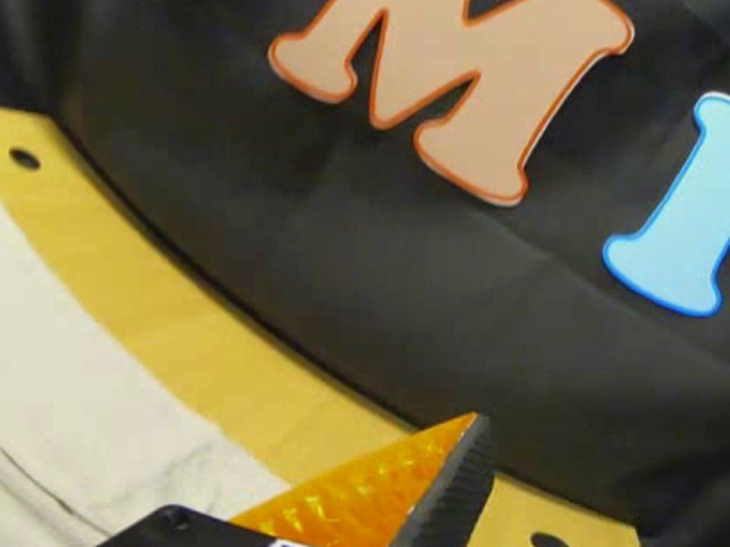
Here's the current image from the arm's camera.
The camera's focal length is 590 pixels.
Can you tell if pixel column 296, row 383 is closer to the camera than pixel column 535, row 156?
No
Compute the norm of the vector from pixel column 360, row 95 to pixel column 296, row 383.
16.6 inches
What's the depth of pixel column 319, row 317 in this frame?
30.4 inches
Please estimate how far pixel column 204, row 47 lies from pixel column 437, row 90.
12.7 inches
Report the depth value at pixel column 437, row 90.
25.6 inches
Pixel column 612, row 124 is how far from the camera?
24.6 inches
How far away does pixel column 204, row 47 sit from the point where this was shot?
27.2 inches
